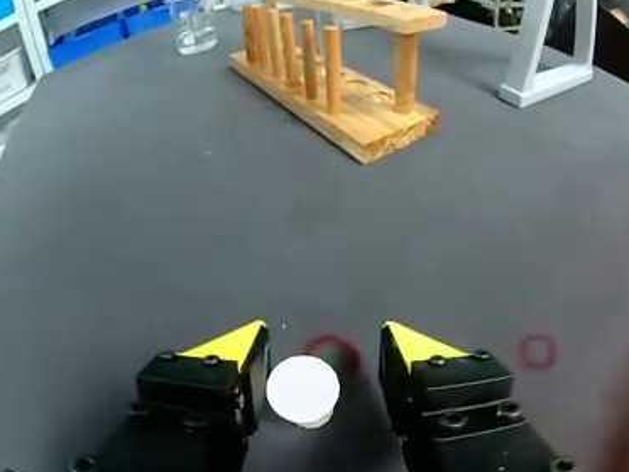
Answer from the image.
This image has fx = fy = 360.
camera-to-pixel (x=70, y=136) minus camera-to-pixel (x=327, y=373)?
Pixel (x=70, y=136) sits deeper in the scene than pixel (x=327, y=373), by 195 mm.

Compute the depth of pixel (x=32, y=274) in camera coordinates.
Pixel (x=32, y=274) has a depth from the camera of 172 mm.

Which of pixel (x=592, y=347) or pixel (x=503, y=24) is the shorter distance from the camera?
From the camera's viewpoint, the closer of pixel (x=592, y=347) and pixel (x=503, y=24) is pixel (x=592, y=347).

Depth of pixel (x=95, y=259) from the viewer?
Seen from the camera, pixel (x=95, y=259) lies at a depth of 178 mm.

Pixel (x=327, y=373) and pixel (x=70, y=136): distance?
Pixel (x=327, y=373) and pixel (x=70, y=136) are 351 mm apart.

